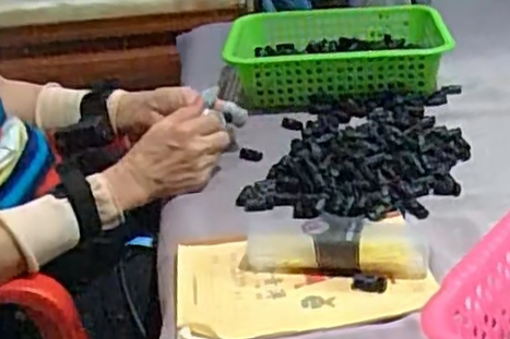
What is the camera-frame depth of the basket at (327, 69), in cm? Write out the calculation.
Edge pixels: (223, 61), (455, 47)
Actual span parallel to the image plane ≈ 32.9 cm
Span in pixels = √((455 − 223)² + (61 − 47)²) = 232 px
Focal length ≈ 720 px
Distance from the camera = focal length × actual span ÷ span in pixels = 720 × 32.9 ÷ 232 = 102.1 cm
